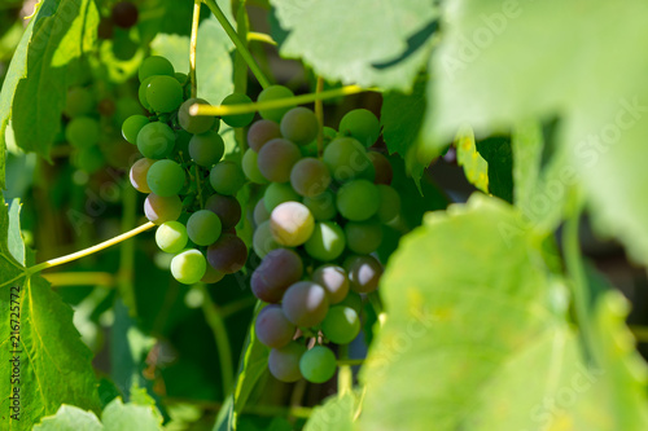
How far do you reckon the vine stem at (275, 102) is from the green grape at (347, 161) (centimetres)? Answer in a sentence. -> The distance separating the vine stem at (275, 102) and the green grape at (347, 161) is roughly 2.7 cm.
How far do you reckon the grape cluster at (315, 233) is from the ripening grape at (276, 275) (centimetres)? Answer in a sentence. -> The distance separating the grape cluster at (315, 233) and the ripening grape at (276, 275) is roughly 1.7 cm.
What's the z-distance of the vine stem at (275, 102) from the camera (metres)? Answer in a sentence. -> In this image, the depth of the vine stem at (275, 102) is roughly 0.284 m.
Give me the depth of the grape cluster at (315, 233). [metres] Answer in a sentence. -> Looking through the camera, the grape cluster at (315, 233) is about 0.295 m away.
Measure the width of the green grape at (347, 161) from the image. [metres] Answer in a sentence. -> The physical width of the green grape at (347, 161) comes out to 0.012 m.
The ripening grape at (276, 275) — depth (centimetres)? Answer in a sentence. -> From the lens, the ripening grape at (276, 275) is about 28.8 cm away.
